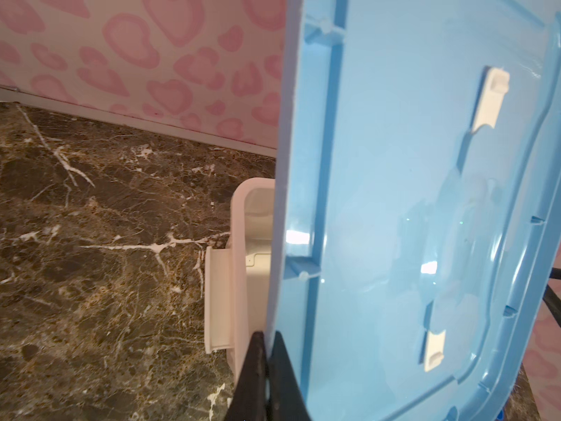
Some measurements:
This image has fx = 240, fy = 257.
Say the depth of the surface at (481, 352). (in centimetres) 19.8
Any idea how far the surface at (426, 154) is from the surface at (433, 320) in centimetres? 10.1
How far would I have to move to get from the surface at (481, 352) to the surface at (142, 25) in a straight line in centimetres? 48.5
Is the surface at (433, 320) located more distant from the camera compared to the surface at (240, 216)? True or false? false
